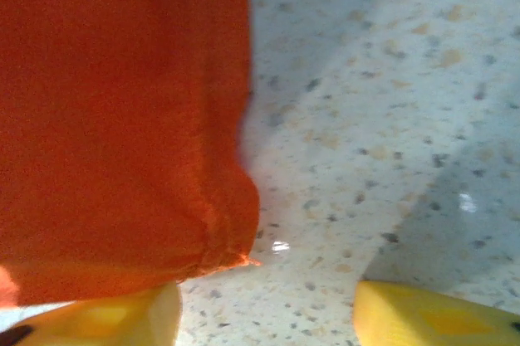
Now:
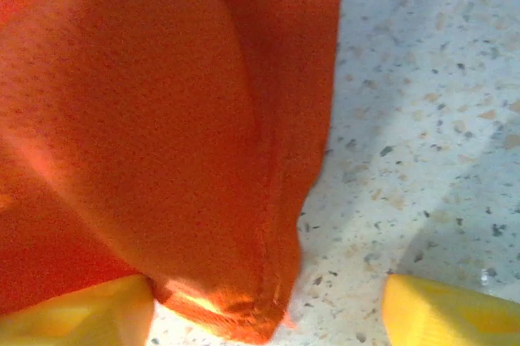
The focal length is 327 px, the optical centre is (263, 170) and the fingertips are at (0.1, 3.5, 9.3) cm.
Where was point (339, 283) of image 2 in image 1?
[283, 234]
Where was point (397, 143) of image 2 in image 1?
[324, 74]
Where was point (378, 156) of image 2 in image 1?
[305, 92]
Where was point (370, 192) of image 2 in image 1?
[301, 133]
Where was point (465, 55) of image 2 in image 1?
out of view
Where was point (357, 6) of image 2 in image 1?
out of view
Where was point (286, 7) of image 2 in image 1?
out of view
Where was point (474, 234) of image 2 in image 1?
[415, 167]
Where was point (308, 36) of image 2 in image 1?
out of view
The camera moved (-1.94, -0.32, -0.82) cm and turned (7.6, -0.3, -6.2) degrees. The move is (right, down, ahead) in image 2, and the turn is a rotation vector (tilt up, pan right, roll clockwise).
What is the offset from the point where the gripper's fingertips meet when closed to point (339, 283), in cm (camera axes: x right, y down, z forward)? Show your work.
Match in image 1: (283, 234)
Lens distortion: small
With the camera's turn undone = (283, 234) rotated by (-7.6, 0.3, 6.2) degrees = (276, 282)
Shift in x = 276 - 339 = -63 px
Pixels from centre = 276 - 263 = 13 px
Depth = (focal length * move right - pixels from centre * move ahead) / shift = (327 * (-1.94) - 13 * (-0.82)) / (-63) = (-634.38 - (-10.66)) / (-63) = -623.72 / (-63) = 9.9 cm
Right of the camera = (x - centre x) * depth / focal length = (339 - 263) * 9.9 / 327 = 2.3 cm
Down from the camera = (y - centre y) * depth / focal length = (283 - 170) * 9.9 / 327 = 3.4 cm
Offset = (right, down, depth) - fingertips = (2.3, 3.4, 9.9) - (0.1, 3.5, 9.3) = (2.2, -0.1, 0.6) cm
Would the fingertips close on that exact spot? maybe
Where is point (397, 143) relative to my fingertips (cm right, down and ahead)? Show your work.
Match in image 1: (324, 74)
Lens distortion: small
With the camera's turn undone = (324, 74) rotated by (-7.6, 0.3, 6.2) degrees = (331, 126)
Shift in x = 331 - 397 = -66 px
Pixels from centre = 331 - 263 = 68 px
Depth = (focal length * move right - pixels from centre * move ahead) / shift = (327 * (-1.94) - 68 * (-0.82)) / (-66) = (-634.38 - (-55.76)) / (-66) = -578.62 / (-66) = 8.8 cm
Right of the camera = (x - centre x) * depth / focal length = (397 - 263) * 8.8 / 327 = 3.6 cm
Down from the camera = (y - centre y) * depth / focal length = (143 - 170) * 8.8 / 327 = -0.7 cm
Offset = (right, down, depth) - fingertips = (3.6, -0.7, 8.8) - (0.1, 3.5, 9.3) = (3.5, -4.2, -0.5) cm
Would the fingertips close on that exact spot? no
